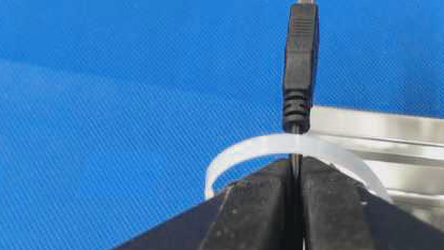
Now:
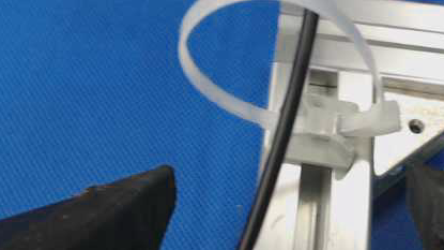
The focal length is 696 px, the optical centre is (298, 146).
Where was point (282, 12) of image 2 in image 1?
hidden
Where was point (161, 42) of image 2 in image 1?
[182, 153]
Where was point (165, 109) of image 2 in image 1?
hidden
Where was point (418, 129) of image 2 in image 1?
hidden
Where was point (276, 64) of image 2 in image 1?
hidden
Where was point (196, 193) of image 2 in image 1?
out of view
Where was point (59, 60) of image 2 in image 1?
[87, 173]
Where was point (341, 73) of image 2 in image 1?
hidden
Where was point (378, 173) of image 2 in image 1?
out of view
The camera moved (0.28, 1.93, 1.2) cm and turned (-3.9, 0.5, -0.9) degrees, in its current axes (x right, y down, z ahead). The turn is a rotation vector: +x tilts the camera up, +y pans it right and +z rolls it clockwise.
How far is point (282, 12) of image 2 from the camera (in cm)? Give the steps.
Match in image 1: hidden, so can't triangulate
Estimated depth ≈ 19.8 cm
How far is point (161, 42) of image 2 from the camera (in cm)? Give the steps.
Match in image 1: (182, 153)
Lens distortion: small
With the camera's turn undone = (182, 153) rotated by (3.9, -0.5, 0.9) degrees = (176, 104)
Parallax in y = 104 - 42 = 62 px
Pixels from centre = 104 - 146 = -42 px
Depth = (focal length · move down - pixels from centre · move ahead) / parallax = (696 · 1.93 - (-42) · 1.2) / 62 = (1343.28 - (-50.4)) / 62 = 1393.68 / 62 = 22.5 cm
